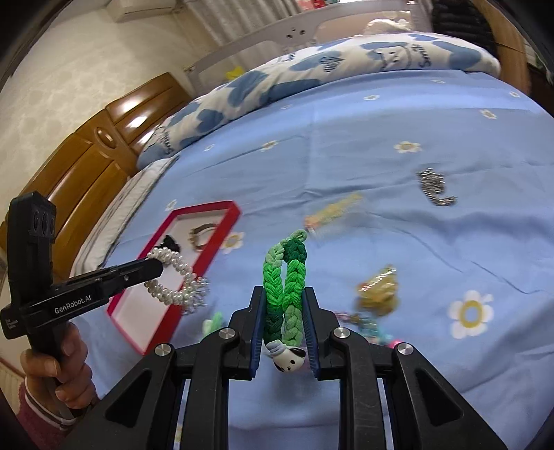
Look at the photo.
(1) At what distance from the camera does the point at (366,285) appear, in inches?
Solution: 6.8 in.
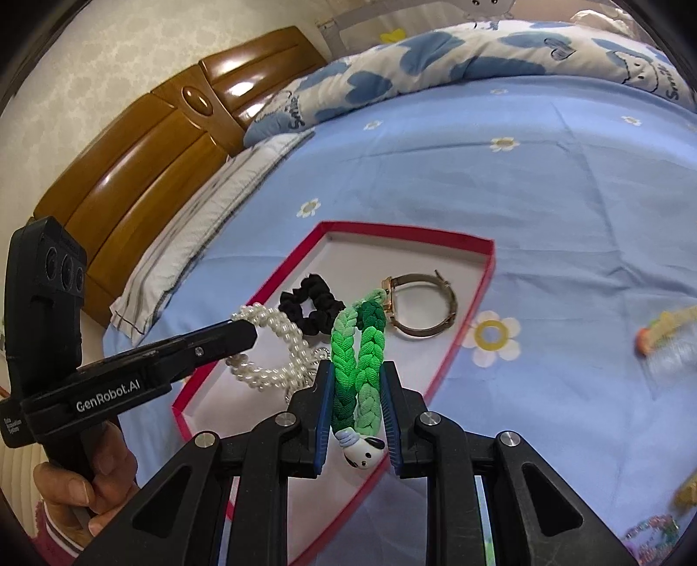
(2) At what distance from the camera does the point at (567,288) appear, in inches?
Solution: 6.3 in.
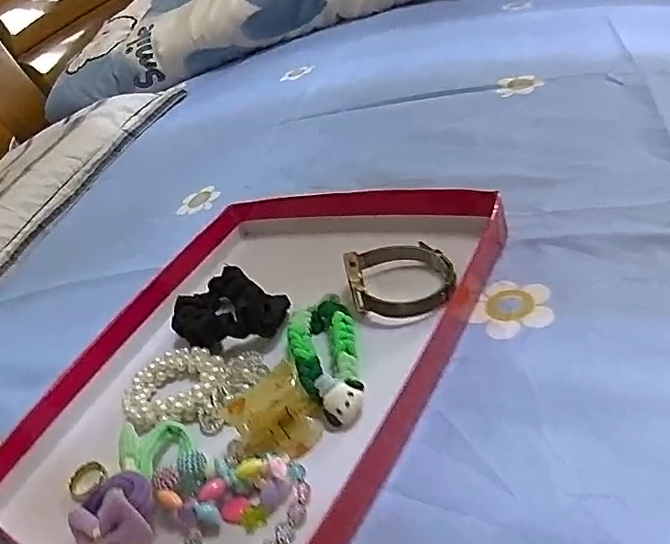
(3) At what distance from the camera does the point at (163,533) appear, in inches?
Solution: 8.6 in.
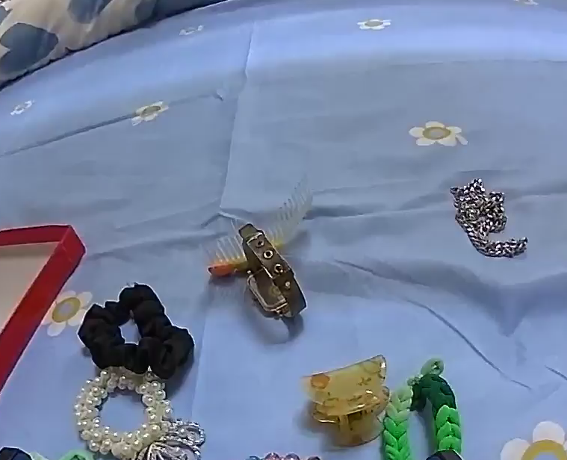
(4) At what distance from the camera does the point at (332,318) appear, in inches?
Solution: 10.3 in.
